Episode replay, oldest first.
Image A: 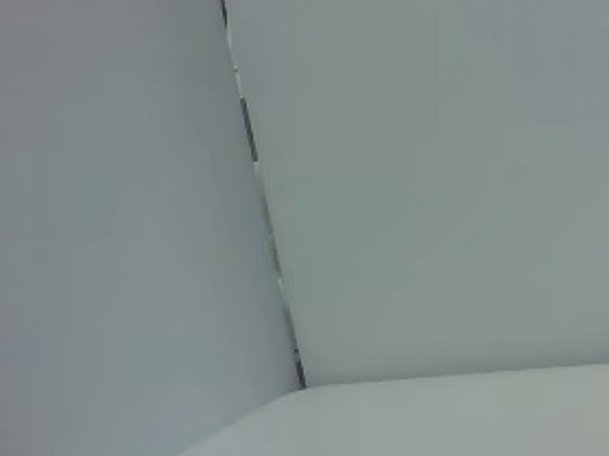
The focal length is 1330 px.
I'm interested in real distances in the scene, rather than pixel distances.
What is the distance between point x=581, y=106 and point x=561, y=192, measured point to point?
About 2.1 inches, straight-line.

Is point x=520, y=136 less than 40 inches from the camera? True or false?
True.

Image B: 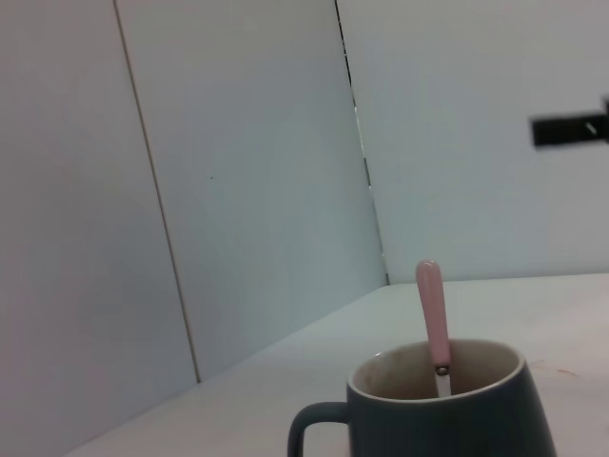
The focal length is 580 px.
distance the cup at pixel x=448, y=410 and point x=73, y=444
About 15.9 inches, straight-line.

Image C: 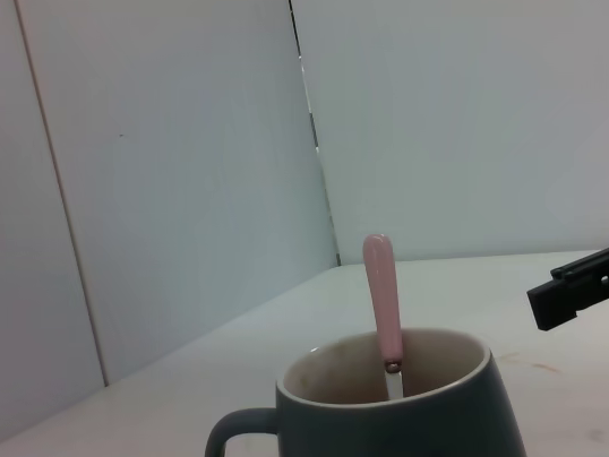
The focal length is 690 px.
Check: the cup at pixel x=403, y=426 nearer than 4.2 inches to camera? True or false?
False.

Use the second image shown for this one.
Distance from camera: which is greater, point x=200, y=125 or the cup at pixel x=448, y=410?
That's point x=200, y=125.

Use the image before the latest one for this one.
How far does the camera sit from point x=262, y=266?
Close to 27.8 inches.

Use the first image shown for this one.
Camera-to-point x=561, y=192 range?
The depth is 31.3 inches.

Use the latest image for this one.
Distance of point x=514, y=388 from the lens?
Around 16.9 inches.

